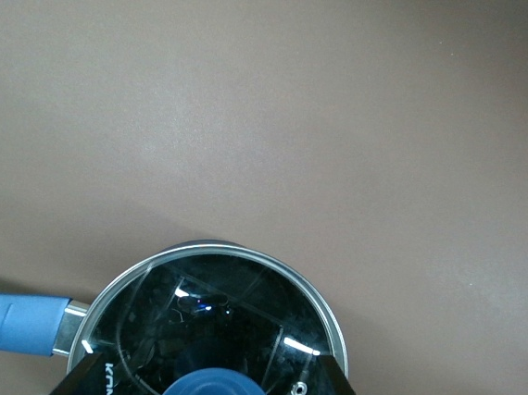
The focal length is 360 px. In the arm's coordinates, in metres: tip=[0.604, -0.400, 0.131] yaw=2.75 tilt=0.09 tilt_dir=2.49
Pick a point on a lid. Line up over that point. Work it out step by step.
Lid: pixel (199, 305)
Where the gripper would land: (209, 311)
Offset right in the picture ≈ -0.006 m
Offset up in the picture ≈ 0.004 m
Picture right, in the arm's axes = (cos(yaw), sin(yaw)) = (cos(2.75), sin(2.75)) = (-0.924, 0.382)
Picture up, in the arm's axes = (-sin(yaw), cos(yaw)) = (-0.382, -0.924)
Move = offset right * picture right + offset up * picture up = -0.006 * (-0.924, 0.382) + 0.004 * (-0.382, -0.924) = (0.004, -0.006) m
Goal = tip + move = (0.604, -0.400) + (0.004, -0.006) = (0.608, -0.406) m
Length of the move = sqrt(0.004^2 + (-0.006)^2) = 0.007 m
Lined up already (within 0.02 m)? 0.007 < 0.02, so yes
